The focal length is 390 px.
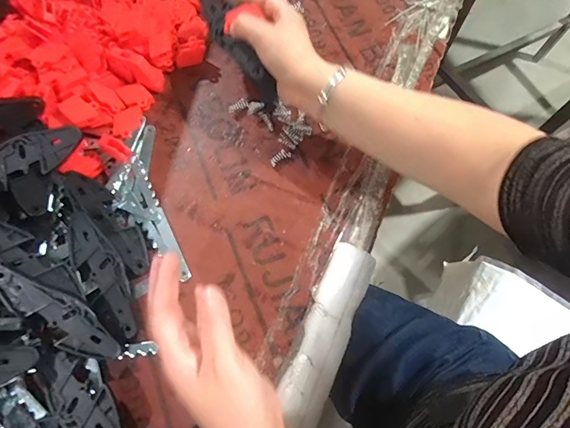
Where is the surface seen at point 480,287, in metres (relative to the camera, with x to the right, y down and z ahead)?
(0.313, 0.118, 0.629)

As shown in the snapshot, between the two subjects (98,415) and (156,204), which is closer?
(98,415)

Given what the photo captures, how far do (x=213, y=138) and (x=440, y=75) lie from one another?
2.393 feet

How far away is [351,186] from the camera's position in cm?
43.0

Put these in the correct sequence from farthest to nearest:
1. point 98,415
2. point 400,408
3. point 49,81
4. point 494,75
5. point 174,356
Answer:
1. point 494,75
2. point 400,408
3. point 49,81
4. point 98,415
5. point 174,356

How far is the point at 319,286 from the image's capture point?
38.5 cm

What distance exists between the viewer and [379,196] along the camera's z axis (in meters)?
0.422

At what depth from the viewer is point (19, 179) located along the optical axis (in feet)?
1.260

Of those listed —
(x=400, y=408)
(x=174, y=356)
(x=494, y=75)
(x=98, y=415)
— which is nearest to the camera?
(x=174, y=356)

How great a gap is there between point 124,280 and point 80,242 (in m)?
0.055

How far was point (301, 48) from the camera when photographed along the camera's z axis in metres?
0.382

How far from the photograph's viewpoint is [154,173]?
16.98 inches

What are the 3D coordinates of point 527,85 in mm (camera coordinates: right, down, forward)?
(804, -425, 1297)

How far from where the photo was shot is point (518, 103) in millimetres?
1278

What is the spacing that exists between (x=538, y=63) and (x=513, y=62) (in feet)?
0.257

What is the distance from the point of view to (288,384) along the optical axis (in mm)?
346

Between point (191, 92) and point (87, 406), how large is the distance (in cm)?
34.3

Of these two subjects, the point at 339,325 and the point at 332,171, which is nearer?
the point at 339,325

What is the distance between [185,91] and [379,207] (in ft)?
0.872

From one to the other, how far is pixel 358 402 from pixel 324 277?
0.237 m

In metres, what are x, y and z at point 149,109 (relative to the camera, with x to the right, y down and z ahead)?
(-0.158, -0.123, 0.458)

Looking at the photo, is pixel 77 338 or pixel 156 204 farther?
pixel 156 204

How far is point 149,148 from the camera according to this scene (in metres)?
0.443
